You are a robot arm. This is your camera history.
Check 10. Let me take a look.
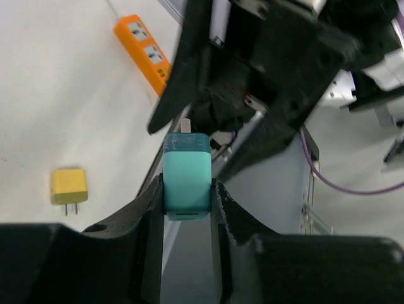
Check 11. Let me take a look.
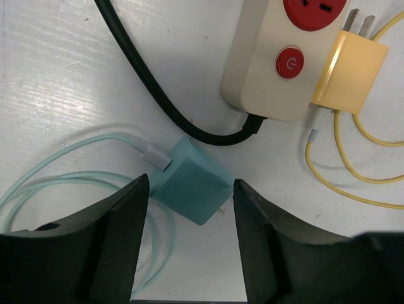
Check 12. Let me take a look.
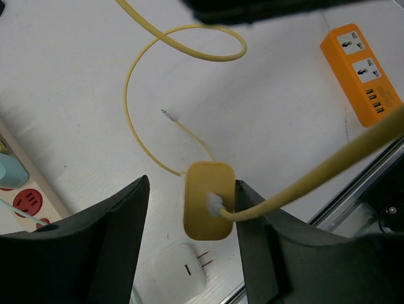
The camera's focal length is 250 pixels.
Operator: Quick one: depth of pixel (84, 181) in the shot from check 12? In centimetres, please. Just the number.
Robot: 35.2
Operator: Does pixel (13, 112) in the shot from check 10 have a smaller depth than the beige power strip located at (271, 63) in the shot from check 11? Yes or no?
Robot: No.
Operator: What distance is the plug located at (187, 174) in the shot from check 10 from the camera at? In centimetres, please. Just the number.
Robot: 13.0
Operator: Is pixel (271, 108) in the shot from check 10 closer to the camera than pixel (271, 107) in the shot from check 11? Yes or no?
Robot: No.
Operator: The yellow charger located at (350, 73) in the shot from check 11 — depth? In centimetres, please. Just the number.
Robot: 14.4
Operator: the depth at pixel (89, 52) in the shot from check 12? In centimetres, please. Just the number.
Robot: 39.7
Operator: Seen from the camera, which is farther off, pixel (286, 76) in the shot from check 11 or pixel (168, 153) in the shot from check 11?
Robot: pixel (168, 153) in the shot from check 11
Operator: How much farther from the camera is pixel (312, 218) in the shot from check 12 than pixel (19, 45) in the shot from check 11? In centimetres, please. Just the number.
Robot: 22.0
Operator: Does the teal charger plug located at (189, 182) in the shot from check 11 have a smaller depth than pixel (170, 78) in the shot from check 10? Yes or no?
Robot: Yes.
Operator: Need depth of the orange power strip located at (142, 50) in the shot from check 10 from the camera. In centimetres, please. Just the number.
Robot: 45.7
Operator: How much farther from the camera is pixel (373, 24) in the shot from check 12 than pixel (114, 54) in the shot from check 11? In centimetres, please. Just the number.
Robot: 27.8
